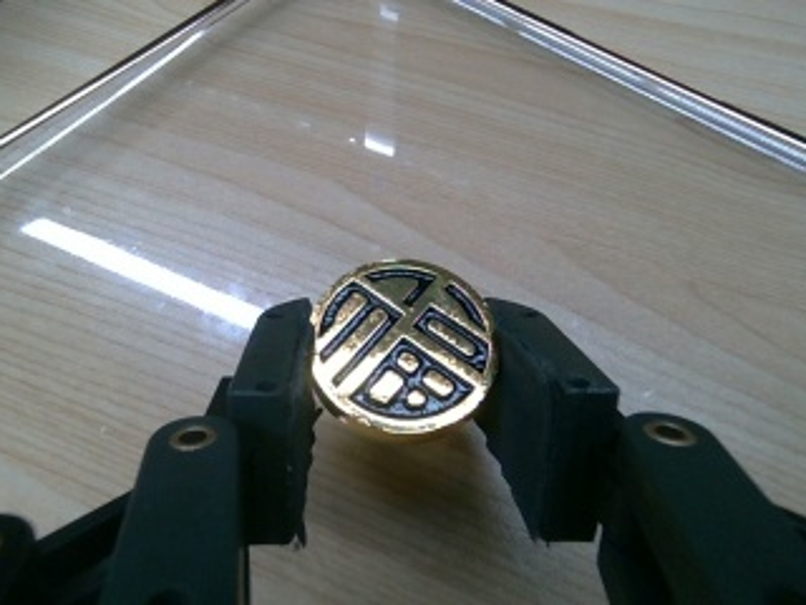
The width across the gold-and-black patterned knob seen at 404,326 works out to 3 cm.
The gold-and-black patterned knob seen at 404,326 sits 9 cm from the camera.
